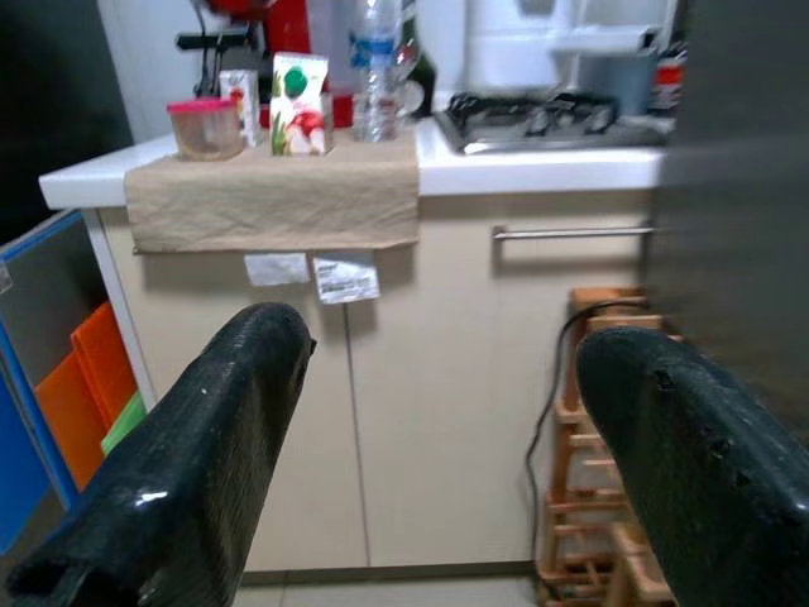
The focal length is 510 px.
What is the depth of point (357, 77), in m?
0.663
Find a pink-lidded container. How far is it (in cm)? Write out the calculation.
Pixel: (206, 125)
Opposite edges: (175, 136), (239, 123)
Size in the image = √((239 - 175)² + (136 - 123)²) = 65 px
Actual size ≈ 7.6 cm
Depth = focal length · actual size / size in the image = 510 · 7.6 / 65 = 59.6 cm
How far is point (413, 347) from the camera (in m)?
0.658
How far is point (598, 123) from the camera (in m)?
0.603
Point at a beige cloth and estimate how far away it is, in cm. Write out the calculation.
Pixel: (352, 196)
Opposite edges: (127, 195), (416, 189)
Size in the image = √((416 - 127)² + (195 - 189)²) = 289 px
Actual size ≈ 31.6 cm
Depth = focal length · actual size / size in the image = 510 · 31.6 / 289 = 55.8 cm
